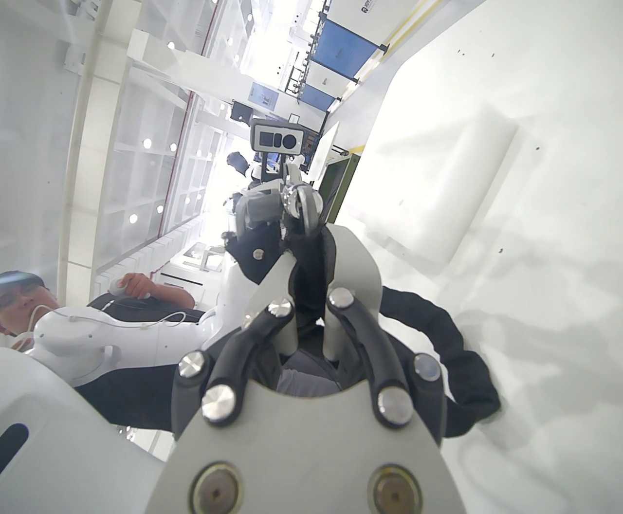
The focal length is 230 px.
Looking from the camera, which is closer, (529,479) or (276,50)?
(529,479)

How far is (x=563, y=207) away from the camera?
0.16 meters

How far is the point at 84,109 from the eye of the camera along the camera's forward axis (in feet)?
10.92

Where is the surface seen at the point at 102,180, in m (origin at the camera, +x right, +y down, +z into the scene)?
(-3.418, -1.119, 3.663)

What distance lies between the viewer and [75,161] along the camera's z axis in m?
3.47

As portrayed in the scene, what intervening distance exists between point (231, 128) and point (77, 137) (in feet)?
10.57

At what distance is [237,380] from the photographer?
0.06 metres

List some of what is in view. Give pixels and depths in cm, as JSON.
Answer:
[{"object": "hall", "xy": [287, 44], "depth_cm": 523.3}]

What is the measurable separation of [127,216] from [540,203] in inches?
242.26

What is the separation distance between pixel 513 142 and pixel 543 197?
0.246ft

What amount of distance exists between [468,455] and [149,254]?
6539 millimetres

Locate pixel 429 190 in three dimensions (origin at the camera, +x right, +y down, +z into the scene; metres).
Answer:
(0.155, -0.076, 0.300)

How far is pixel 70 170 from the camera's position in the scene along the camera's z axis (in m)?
3.42

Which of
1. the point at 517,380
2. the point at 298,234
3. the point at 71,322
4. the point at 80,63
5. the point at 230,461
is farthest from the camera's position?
the point at 80,63

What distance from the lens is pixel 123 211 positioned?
4625mm

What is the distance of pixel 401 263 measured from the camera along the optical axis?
0.33m

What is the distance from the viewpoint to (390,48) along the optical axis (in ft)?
10.37

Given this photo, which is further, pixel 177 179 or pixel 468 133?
pixel 177 179
